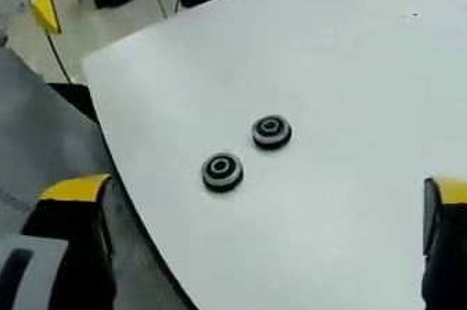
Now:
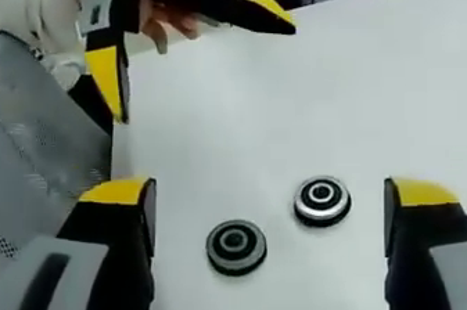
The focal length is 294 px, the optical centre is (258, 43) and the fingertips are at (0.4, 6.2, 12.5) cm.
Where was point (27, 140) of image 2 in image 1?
[37, 131]
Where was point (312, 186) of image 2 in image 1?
[263, 122]
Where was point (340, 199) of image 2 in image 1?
[283, 129]
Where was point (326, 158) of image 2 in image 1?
[268, 104]
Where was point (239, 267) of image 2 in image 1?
[225, 183]
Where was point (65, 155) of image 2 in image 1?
[66, 137]
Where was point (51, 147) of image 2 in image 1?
[54, 133]
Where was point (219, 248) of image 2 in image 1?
[210, 171]
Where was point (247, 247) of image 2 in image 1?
[229, 169]
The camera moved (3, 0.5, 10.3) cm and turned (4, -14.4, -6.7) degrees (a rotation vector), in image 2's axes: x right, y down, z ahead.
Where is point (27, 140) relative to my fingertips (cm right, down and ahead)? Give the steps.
Same point in image 1: (37, 131)
Lens distortion: too large to triangulate
Estimated depth ≈ 20.6 cm
Right of the camera ≈ -22.3 cm
Down from the camera ≈ 9.3 cm
From the fingertips = (right, down, depth) − fingertips = (-22.3, 9.3, 20.6) − (0.4, 6.2, 12.5) = (-22.7, 3.1, 8.1) cm
Between the fingers? no
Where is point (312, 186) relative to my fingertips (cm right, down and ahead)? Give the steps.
Same point in image 1: (263, 122)
Lens distortion: too large to triangulate
Estimated depth ≈ 20.3 cm
Right of the camera ≈ 4.1 cm
Down from the camera ≈ 10.9 cm
From the fingertips = (right, down, depth) − fingertips = (4.1, 10.9, 20.3) − (0.4, 6.2, 12.5) = (3.7, 4.7, 7.8) cm
Between the fingers? no
